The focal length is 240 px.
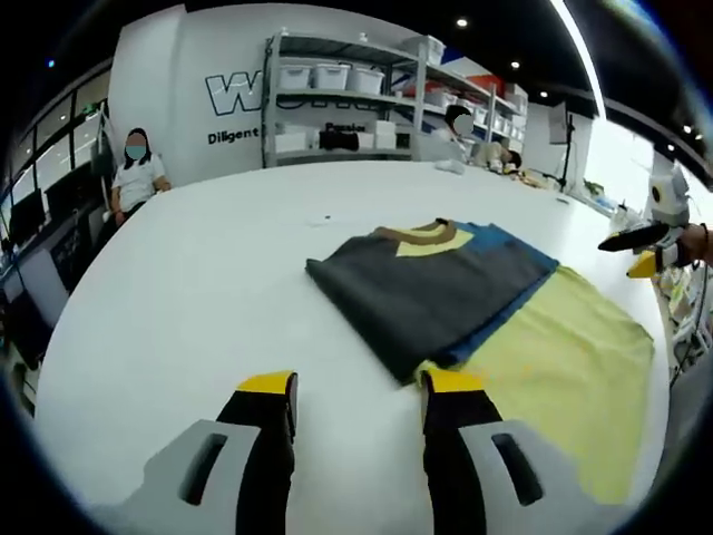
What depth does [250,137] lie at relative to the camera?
1924 millimetres

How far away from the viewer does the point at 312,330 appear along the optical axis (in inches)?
6.93

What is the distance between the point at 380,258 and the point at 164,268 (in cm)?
28.0

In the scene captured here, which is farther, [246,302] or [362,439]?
[246,302]

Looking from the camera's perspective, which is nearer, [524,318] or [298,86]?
[524,318]

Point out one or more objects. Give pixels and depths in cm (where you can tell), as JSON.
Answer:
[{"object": "seated person", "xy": [136, 173]}, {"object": "wide pale yellow cloth", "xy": [557, 362]}, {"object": "garment", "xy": [446, 292], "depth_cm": 21.0}, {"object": "white table", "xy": [201, 290], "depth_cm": 20.2}]

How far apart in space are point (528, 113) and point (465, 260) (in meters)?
5.96

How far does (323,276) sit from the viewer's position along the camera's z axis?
0.700 ft

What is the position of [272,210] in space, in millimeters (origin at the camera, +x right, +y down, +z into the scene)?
(-161, -102, 395)

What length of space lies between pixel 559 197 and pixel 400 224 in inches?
51.52

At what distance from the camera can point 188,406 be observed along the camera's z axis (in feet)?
0.34

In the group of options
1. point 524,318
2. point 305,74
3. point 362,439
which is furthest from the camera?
point 305,74

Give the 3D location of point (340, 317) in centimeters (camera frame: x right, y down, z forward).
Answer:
(-1.8, 4.0, 18.9)

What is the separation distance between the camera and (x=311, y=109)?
6.848 ft

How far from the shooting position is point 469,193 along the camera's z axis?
0.60 m

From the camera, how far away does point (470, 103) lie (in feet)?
7.91

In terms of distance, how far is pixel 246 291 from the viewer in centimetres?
20.8

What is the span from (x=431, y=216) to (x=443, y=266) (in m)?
0.18
